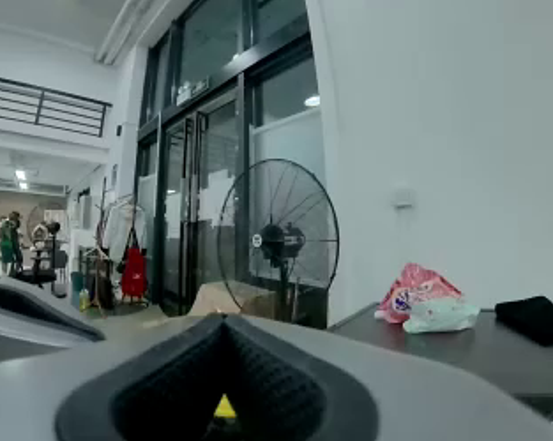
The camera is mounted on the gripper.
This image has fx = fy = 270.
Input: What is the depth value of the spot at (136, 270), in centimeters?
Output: about 292.5 cm
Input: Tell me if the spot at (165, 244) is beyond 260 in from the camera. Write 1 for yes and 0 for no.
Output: 0
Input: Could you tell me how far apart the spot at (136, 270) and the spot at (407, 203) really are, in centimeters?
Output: about 293.0 cm
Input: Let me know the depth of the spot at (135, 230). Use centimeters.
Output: about 311.3 cm
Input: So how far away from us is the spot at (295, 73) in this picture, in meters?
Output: about 2.122 m
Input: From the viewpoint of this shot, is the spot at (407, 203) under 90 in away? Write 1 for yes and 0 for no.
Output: 1
